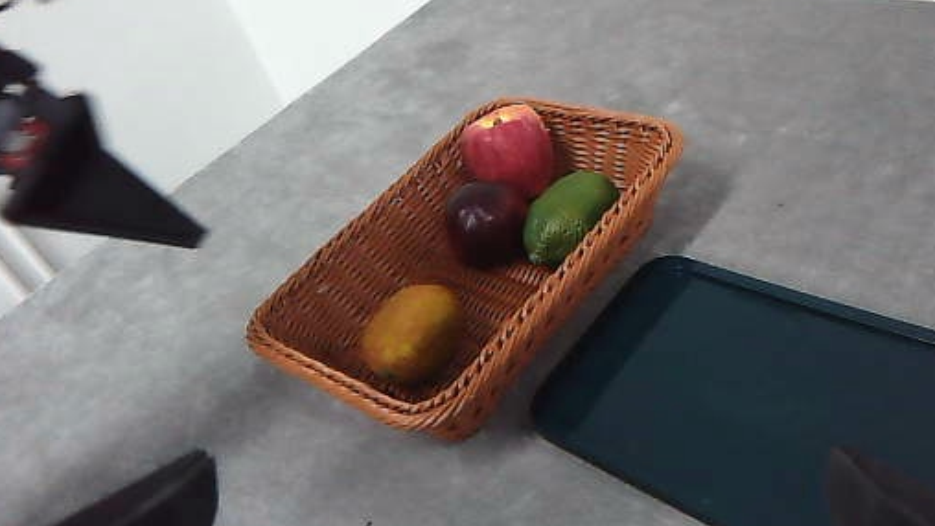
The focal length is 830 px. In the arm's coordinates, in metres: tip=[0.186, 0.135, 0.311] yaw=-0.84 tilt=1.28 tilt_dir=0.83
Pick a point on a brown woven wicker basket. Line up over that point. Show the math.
Brown woven wicker basket: at (472, 390)
Spot straight below the gripper: below the picture
Error right in the picture: about -0.100 m
Error up in the picture: about 0.244 m
Picture right, in the arm's axes = (cos(yaw), sin(yaw)) = (cos(-0.84), sin(-0.84)) = (0.667, -0.745)
Picture up, in the arm's axes = (-sin(yaw), cos(yaw)) = (0.745, 0.667)
Move = error right * picture right + error up * picture up = -0.100 * (0.667, -0.745) + 0.244 * (0.745, 0.667) = (0.115, 0.237) m
Target = tip + move = (0.186, 0.135) + (0.115, 0.237) = (0.301, 0.372) m
Length of the move = sqrt(0.115^2 + 0.237^2) = 0.263 m
Lined up already (within 0.02 m)? 0.263 >= 0.02, so no
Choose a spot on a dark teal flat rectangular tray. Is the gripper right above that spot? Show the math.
Dark teal flat rectangular tray: at (801, 409)
Spot straight below the gripper: below the picture
Error right in the picture: about 0.074 m
Error up in the picture: about 0.235 m
Picture right, in the arm's axes = (cos(yaw), sin(yaw)) = (cos(-0.84), sin(-0.84)) = (0.667, -0.745)
Picture up, in the arm's axes = (-sin(yaw), cos(yaw)) = (0.745, 0.667)
Move = error right * picture right + error up * picture up = 0.074 * (0.667, -0.745) + 0.235 * (0.745, 0.667) = (0.224, 0.102) m
Target = tip + move = (0.186, 0.135) + (0.224, 0.102) = (0.410, 0.237) m
Length of the move = sqrt(0.224^2 + 0.102^2) = 0.246 m
Lined up (within 0.02 m)? 0.246 >= 0.02, so no
